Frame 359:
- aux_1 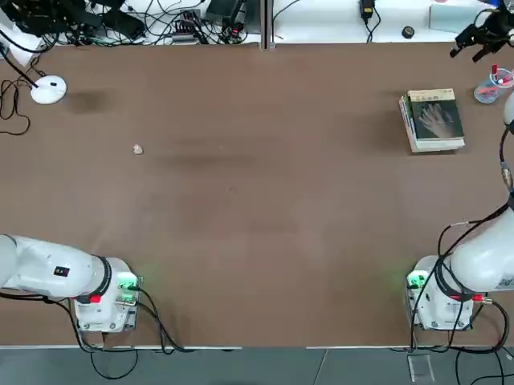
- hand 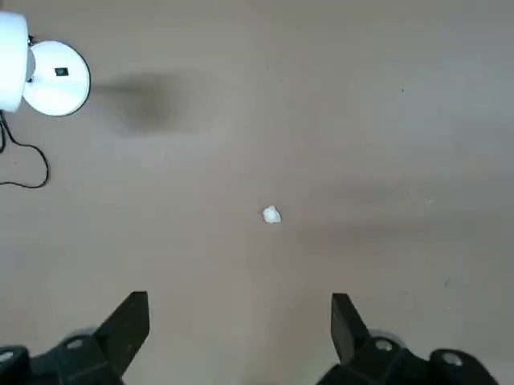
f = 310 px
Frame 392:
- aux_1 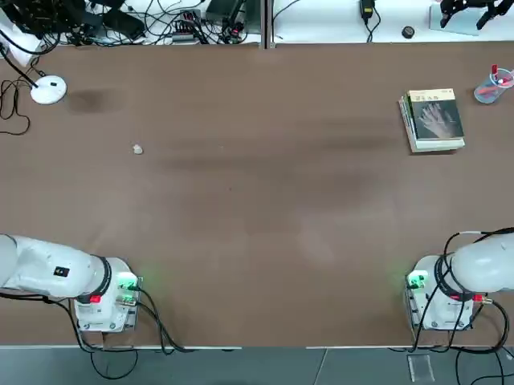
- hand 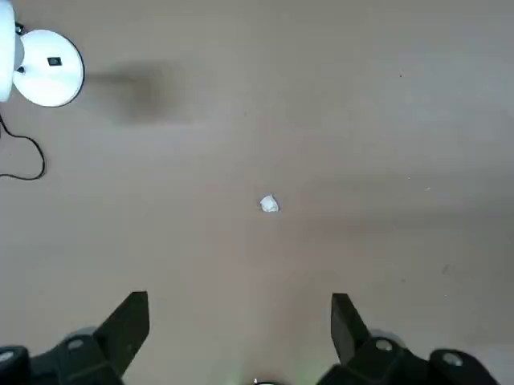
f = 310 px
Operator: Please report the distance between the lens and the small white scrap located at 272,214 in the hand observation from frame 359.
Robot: Close to 24.2 inches.
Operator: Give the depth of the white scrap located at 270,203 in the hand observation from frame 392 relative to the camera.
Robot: Somewhere near 24.3 inches.
